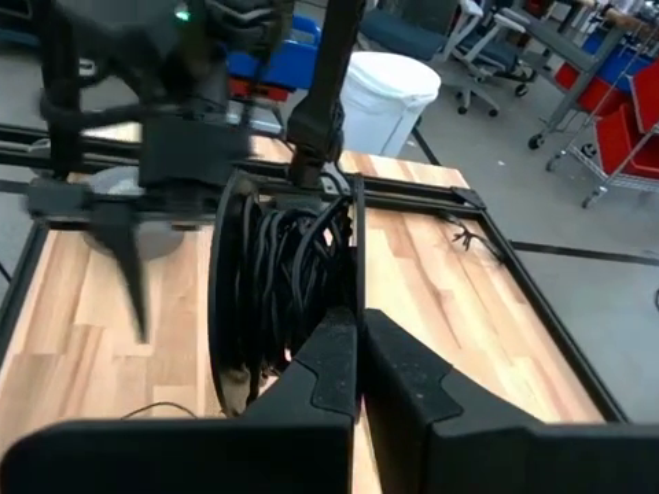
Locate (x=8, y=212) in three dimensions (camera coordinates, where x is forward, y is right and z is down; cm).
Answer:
(150.9, -112.3, -12.3)

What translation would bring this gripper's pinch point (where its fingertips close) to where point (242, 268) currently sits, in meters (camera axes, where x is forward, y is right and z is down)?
(0.009, -0.031, -0.013)

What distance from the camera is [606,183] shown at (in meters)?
2.950

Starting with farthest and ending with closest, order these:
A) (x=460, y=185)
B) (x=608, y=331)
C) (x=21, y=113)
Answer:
(x=608, y=331)
(x=21, y=113)
(x=460, y=185)

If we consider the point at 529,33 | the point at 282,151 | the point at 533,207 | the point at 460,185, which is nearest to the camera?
the point at 282,151

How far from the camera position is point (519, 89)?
4358 millimetres

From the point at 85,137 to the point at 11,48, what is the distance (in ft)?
7.179

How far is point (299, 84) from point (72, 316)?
1833mm

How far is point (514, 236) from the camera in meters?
2.482

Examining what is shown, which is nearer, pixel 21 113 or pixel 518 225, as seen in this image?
pixel 21 113

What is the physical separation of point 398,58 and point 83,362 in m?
1.940

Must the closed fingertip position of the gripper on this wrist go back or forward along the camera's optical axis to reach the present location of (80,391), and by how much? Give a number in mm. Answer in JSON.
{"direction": "forward", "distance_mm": 313}

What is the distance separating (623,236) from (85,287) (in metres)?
3.218

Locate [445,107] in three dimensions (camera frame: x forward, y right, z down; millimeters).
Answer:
(3600, 929, -1121)

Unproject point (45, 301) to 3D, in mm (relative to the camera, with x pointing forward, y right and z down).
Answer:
(480, -315, 60)

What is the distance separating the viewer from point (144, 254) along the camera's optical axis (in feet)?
1.819

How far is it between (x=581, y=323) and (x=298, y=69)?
1770 mm

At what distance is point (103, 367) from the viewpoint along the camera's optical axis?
17.63 inches

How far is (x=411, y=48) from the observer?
2.665 m

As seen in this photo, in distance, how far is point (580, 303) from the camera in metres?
2.207

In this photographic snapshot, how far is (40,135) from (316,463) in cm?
77.2

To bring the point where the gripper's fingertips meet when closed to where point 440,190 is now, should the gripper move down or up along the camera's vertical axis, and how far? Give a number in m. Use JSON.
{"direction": "up", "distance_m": 0.133}

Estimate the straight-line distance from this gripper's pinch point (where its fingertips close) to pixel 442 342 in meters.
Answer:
0.545

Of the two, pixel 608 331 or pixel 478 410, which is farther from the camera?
pixel 608 331

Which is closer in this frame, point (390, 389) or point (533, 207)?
point (390, 389)

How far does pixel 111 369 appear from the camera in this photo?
1.470ft

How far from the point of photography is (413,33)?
9.053 ft
